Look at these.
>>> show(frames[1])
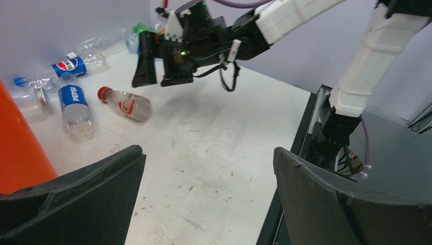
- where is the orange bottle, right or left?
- left
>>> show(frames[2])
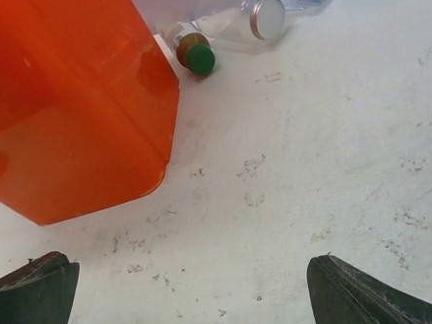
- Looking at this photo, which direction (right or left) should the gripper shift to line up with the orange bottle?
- left
